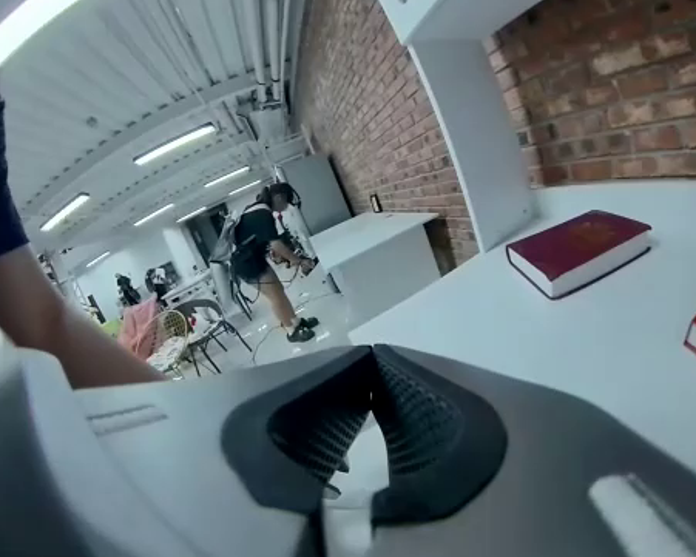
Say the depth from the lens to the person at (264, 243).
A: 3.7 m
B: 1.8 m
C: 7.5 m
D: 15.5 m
B
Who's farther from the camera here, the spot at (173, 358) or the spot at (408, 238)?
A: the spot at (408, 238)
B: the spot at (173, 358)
B
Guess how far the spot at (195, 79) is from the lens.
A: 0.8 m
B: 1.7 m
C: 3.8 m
B
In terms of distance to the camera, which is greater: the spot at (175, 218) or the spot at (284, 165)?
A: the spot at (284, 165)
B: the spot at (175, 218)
B
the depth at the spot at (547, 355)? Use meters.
0.2 m
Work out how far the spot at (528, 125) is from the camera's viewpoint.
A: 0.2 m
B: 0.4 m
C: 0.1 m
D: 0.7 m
B
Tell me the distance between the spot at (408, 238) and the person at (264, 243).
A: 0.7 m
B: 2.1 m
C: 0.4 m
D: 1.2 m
D
